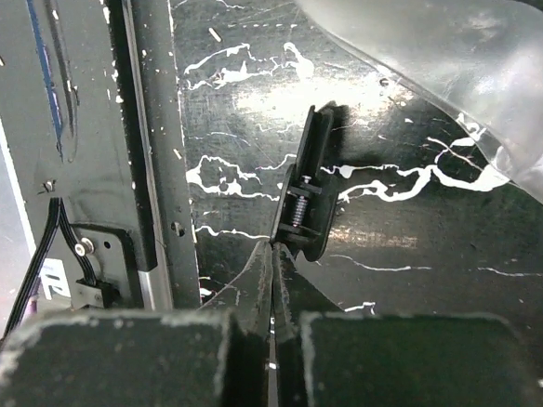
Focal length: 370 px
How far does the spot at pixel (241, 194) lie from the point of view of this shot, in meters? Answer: That's 0.223 m.
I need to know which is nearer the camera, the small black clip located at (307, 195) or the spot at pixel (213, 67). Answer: The small black clip located at (307, 195) is closer to the camera.
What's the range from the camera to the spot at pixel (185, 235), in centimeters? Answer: 27.2 cm.
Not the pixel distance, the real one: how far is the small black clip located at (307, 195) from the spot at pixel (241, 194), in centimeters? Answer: Straight line: 7.3 cm.
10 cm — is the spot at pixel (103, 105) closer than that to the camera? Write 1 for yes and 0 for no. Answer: 0
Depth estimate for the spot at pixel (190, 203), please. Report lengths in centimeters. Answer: The depth is 24.0 cm.
